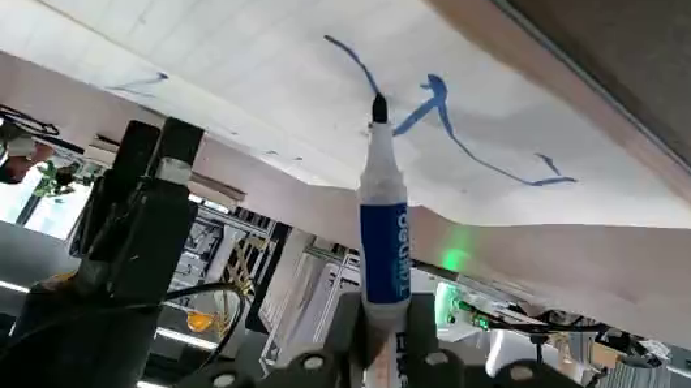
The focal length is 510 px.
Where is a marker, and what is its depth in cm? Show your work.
Pixel: (383, 202)
Edges: (380, 94), (387, 329)
Span in pixels = sqrt((387 - 380)**2 + (329 - 94)**2) = 235 px
True span ~ 6.4 cm
Depth = focal length * true span / span in pixels = 510 * 6.4 / 235 = 13.9 cm
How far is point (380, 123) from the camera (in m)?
0.138
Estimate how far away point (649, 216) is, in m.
0.158
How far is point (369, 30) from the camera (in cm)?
11.0
